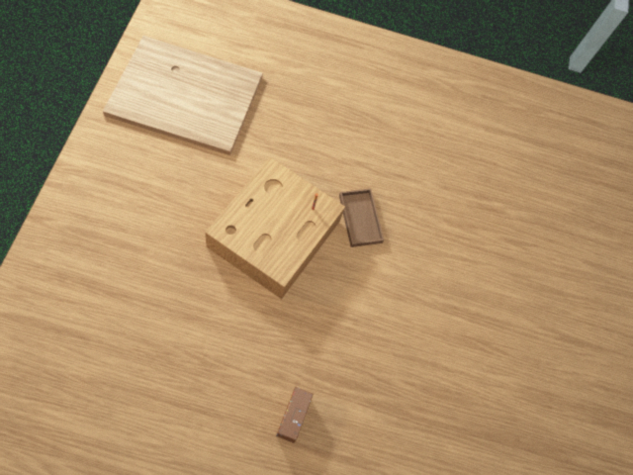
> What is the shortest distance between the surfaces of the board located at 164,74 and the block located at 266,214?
Around 60 millimeters
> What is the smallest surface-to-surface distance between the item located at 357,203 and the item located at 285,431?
Around 209 millimeters
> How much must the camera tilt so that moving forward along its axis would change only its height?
Around 25°
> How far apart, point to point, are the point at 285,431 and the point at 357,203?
Around 329 millimeters
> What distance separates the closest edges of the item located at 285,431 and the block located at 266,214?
Around 118 millimeters
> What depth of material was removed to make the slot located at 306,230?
Around 4 millimeters
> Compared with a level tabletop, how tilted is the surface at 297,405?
Around 0°
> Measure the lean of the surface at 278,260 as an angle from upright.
Around 90°
